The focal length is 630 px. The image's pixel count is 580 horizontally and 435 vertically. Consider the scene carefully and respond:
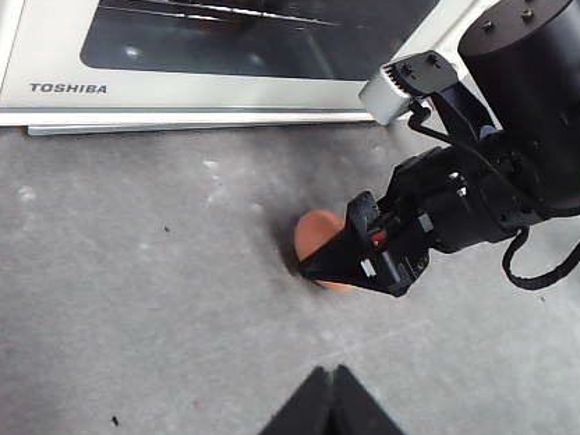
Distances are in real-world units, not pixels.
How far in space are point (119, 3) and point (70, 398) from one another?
0.629 ft

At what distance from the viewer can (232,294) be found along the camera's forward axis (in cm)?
39.5

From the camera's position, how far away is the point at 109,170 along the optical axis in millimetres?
402

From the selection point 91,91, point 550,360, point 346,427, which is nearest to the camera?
point 346,427

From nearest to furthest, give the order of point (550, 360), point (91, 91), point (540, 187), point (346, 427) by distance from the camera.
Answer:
1. point (346, 427)
2. point (540, 187)
3. point (91, 91)
4. point (550, 360)

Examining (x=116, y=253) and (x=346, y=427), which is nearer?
(x=346, y=427)

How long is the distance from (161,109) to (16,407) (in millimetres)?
190

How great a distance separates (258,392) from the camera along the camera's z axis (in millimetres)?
366

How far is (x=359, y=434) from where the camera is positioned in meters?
0.09

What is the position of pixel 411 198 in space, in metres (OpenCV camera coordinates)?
(0.074, -0.011, 0.377)

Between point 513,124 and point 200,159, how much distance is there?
221 millimetres

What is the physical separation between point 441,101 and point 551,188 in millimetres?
73

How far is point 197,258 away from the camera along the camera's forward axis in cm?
39.7

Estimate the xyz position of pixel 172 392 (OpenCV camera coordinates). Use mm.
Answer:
(-63, 94, 342)

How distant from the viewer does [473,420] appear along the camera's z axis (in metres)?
0.44

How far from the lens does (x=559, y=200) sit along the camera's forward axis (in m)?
0.32

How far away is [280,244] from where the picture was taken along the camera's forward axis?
438 millimetres

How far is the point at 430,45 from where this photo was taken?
46.7 cm

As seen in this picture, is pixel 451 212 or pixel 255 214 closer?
pixel 451 212

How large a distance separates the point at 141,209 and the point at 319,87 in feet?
0.51

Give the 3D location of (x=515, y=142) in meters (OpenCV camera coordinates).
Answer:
(0.114, -0.038, 0.316)

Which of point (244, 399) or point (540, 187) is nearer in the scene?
point (540, 187)
